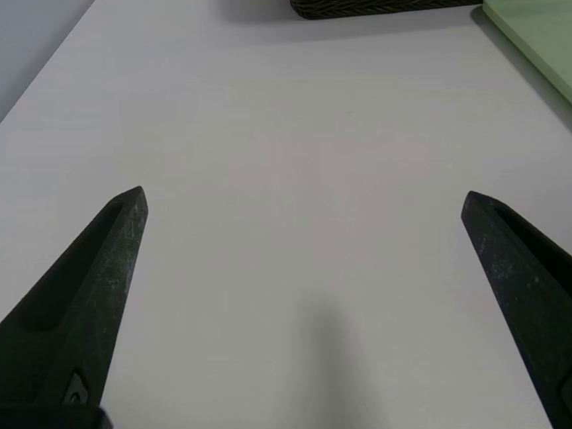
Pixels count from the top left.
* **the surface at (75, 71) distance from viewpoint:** 0.40 m
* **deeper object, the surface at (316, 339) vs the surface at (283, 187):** the surface at (283, 187)
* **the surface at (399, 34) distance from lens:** 0.40 m
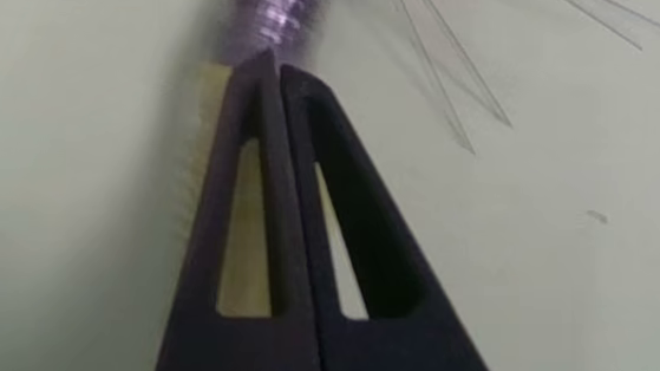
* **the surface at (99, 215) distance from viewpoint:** 0.16 m
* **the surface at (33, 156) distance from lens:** 0.15 m
